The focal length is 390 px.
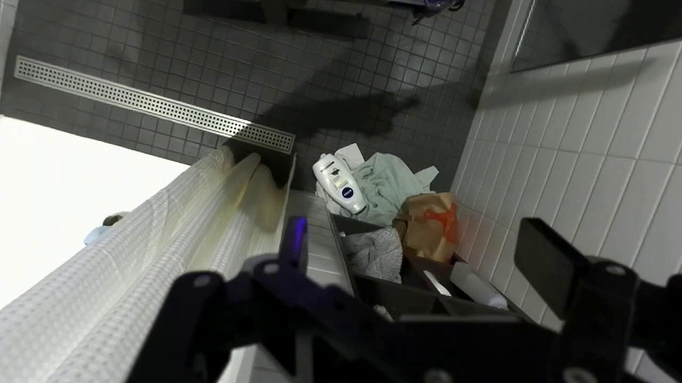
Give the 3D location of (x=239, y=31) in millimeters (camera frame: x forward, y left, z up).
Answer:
(1299, 340, 533)

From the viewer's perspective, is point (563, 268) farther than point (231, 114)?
No

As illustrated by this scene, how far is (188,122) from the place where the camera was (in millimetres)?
1335

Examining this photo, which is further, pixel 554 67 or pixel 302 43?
pixel 302 43

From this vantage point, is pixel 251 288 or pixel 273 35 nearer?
pixel 251 288

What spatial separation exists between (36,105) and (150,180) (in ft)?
1.364

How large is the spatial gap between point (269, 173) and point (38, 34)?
33.22 inches

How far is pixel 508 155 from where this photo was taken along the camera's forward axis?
1.155 metres

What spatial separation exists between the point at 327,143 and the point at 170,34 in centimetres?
62.7

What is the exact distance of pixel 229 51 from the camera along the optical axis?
1.308 metres

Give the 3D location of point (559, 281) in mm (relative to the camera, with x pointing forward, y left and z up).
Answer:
(131, -73, -30)

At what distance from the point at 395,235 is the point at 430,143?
525mm

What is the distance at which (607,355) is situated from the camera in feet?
0.244

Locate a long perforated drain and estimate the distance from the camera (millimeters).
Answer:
[154, 103], 1315 millimeters

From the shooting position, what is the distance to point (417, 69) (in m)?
1.378

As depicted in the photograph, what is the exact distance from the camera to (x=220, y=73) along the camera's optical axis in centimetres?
131.6

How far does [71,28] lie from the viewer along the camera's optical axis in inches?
49.07

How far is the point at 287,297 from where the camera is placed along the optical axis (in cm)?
10.0
